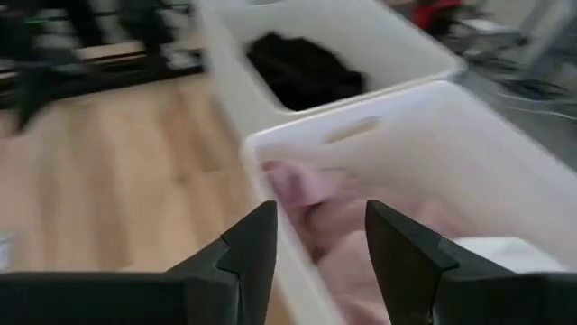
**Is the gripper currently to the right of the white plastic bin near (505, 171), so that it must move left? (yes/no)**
No.

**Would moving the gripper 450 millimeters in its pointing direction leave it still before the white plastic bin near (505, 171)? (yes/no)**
No.

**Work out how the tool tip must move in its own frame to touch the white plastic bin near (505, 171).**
Right: 249 millimeters, then down: 77 millimeters, then forward: 229 millimeters.

